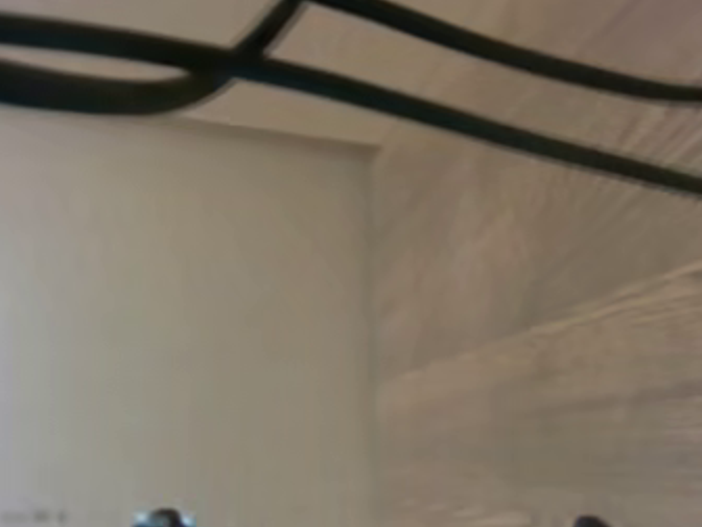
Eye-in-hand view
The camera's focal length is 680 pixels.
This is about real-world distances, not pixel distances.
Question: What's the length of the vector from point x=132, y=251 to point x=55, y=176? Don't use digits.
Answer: One hundred fifty-five millimetres.

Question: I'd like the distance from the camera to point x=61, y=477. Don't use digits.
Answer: Eight hundred ninety-seven millimetres.

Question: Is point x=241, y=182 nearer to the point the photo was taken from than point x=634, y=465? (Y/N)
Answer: N.

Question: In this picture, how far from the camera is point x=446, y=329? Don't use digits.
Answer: Seven hundred seventy-six millimetres.

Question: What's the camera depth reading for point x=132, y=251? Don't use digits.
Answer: One thousand six millimetres.

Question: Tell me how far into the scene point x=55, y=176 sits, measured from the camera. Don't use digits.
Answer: One thousand eleven millimetres.

